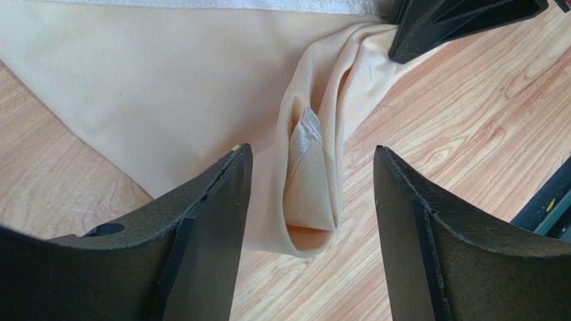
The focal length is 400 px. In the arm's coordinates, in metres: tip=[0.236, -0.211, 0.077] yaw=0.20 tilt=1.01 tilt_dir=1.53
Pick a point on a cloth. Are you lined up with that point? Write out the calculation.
Cloth: at (176, 3)
Where the gripper would land if lowered vertically: (296, 155)
Offset right in the picture: about -0.049 m
Offset up in the picture: about 0.075 m
Picture right, in the arm's axes = (cos(yaw), sin(yaw)) = (cos(0.20), sin(0.20)) = (0.980, 0.199)
Picture up, in the arm's axes = (-sin(yaw), cos(yaw)) = (-0.199, 0.980)
Move = offset right * picture right + offset up * picture up = -0.049 * (0.980, 0.199) + 0.075 * (-0.199, 0.980) = (-0.063, 0.064) m
New position = tip + move = (0.236, -0.211) + (-0.063, 0.064) = (0.173, -0.147) m
Distance to move = sqrt((-0.063)^2 + 0.064^2) = 0.090 m
Lined up (within 0.02 m)? 0.090 >= 0.02, so no
